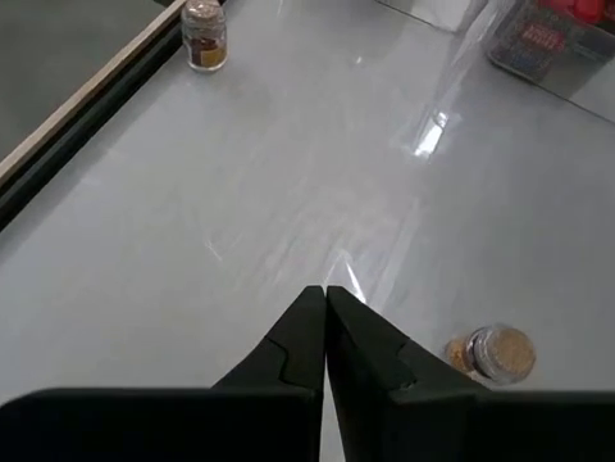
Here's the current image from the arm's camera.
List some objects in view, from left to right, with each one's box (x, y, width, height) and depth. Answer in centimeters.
1. small glass spice jar: [181, 0, 46, 72]; 36.6 cm
2. small glass spice jar: [446, 325, 90, 60]; 27.2 cm

